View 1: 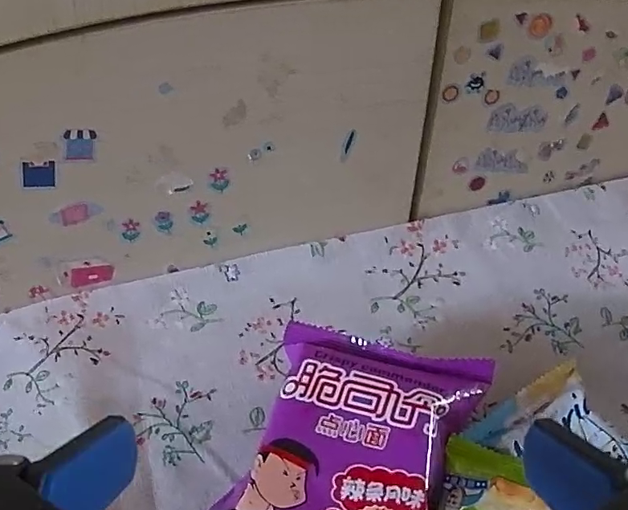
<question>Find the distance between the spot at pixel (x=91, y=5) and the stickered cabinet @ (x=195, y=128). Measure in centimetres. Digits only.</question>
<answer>7.9</answer>
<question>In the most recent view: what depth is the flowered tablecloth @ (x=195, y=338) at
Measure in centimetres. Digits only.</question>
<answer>30.0</answer>
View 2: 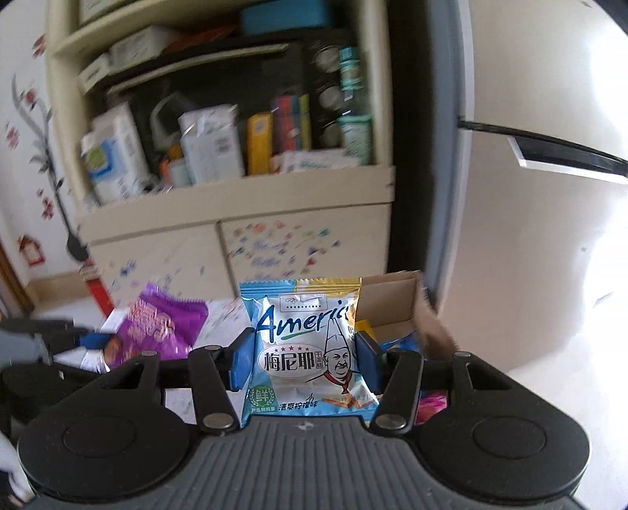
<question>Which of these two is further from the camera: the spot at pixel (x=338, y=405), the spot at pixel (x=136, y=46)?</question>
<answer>spot at pixel (x=136, y=46)</answer>
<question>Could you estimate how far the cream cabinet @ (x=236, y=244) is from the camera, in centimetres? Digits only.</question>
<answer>44.6</answer>
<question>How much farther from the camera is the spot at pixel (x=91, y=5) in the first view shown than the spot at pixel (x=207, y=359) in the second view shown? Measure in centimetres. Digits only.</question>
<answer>13.1</answer>
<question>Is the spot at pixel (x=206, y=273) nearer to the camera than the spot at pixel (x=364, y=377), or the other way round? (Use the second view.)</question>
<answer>spot at pixel (x=364, y=377)</answer>
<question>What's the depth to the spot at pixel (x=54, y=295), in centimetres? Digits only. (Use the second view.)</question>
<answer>101.0</answer>
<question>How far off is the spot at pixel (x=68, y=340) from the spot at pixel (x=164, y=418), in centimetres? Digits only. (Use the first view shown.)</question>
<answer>7.3</answer>
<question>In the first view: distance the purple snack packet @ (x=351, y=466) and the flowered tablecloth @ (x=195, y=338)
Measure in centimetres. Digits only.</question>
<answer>12.2</answer>
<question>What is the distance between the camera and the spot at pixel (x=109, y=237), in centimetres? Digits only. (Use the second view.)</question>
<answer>41.5</answer>
